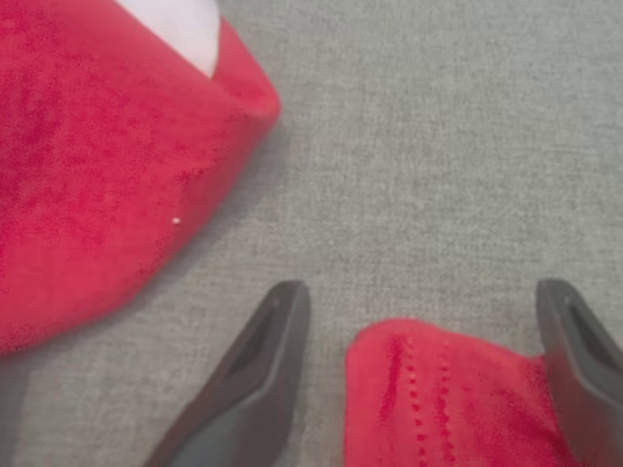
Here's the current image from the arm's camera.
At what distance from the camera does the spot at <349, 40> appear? Around 163 millimetres
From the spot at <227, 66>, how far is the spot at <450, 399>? Around 83 millimetres
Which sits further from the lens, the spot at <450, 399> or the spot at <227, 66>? The spot at <227, 66>
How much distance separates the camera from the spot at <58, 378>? Around 111 millimetres
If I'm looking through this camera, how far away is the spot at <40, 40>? Around 104 millimetres
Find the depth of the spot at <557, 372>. Around 84 millimetres
